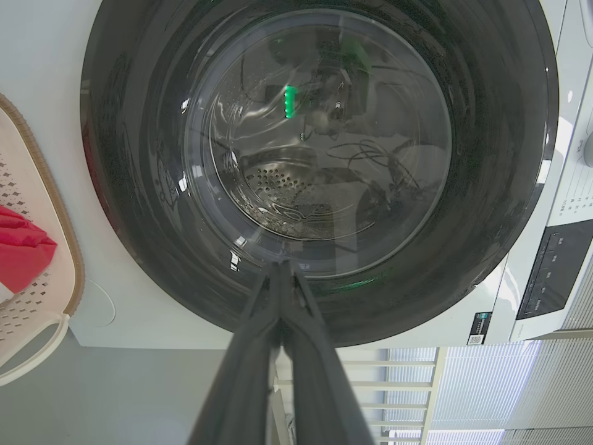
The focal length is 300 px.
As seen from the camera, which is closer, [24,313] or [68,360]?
[24,313]

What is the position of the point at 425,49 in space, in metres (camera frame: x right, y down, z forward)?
(0.113, -0.152, 0.261)

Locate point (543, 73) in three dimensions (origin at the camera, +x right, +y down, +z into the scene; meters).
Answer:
(0.204, -0.123, 0.242)

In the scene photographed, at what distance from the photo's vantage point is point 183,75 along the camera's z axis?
0.886ft

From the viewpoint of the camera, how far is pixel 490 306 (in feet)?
1.288

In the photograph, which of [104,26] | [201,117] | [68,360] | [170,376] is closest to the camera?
[104,26]

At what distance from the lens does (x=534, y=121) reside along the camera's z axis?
0.842 feet

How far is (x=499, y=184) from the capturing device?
0.950 ft

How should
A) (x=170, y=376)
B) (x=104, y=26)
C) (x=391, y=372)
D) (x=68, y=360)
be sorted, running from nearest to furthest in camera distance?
(x=104, y=26), (x=68, y=360), (x=170, y=376), (x=391, y=372)

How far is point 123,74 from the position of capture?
0.255 meters

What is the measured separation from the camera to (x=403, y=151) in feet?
1.058

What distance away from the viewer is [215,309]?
373 millimetres

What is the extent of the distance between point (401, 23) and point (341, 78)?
2.77 inches

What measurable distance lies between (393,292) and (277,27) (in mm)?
304

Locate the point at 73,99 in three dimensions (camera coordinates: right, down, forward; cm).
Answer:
(-23.3, -12.8, 30.0)

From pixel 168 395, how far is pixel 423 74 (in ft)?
2.971

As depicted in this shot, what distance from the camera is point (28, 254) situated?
0.316m

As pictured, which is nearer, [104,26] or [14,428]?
[104,26]

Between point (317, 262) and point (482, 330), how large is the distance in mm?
249

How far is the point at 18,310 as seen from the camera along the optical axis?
343mm

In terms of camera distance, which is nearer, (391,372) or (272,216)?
(272,216)

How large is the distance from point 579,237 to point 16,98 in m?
0.655

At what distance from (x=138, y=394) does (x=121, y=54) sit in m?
0.713
